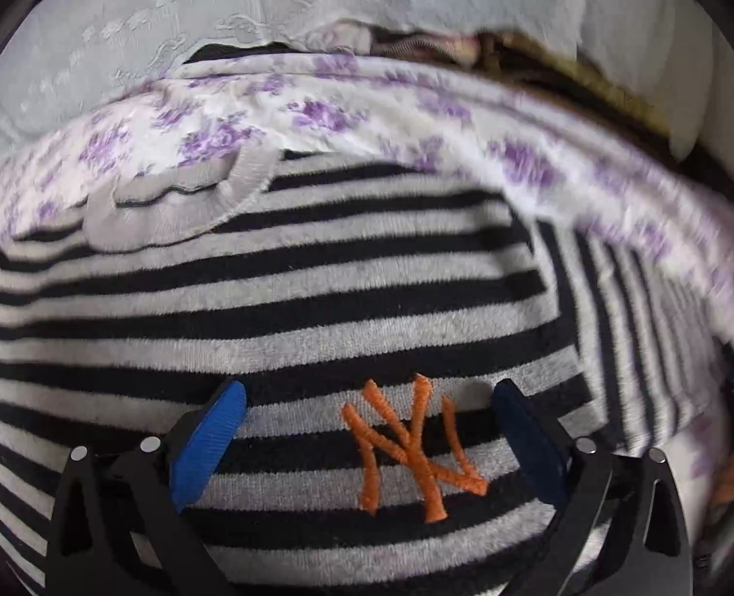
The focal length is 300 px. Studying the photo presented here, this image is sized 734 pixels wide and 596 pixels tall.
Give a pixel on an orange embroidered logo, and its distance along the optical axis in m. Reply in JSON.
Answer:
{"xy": [411, 442], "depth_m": 0.094}

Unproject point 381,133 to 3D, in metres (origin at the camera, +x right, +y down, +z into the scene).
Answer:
(0.010, -0.112, 0.181)

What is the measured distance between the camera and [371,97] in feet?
0.634

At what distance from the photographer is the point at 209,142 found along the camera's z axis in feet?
0.585

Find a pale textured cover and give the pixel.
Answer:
[106,47]

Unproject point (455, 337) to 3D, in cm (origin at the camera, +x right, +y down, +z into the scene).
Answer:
(3.5, 1.5, 11.2)

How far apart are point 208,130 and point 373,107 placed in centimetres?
13.0

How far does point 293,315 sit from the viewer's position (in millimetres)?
113

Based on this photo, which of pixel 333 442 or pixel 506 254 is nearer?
pixel 333 442

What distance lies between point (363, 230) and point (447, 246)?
0.132 ft

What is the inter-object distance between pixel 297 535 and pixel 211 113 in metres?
0.287

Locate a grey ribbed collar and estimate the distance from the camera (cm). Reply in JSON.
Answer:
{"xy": [179, 206], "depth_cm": 14.1}

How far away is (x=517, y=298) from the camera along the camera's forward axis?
0.121 metres

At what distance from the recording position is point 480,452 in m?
0.093

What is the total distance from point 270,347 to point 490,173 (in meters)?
0.166

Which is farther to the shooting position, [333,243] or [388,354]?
[333,243]

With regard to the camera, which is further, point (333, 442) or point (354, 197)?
point (354, 197)

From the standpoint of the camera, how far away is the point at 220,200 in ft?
0.472

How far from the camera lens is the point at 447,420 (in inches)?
3.87

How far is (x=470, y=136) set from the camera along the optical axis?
180 mm

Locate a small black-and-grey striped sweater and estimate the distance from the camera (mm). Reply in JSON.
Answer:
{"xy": [324, 293], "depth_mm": 119}
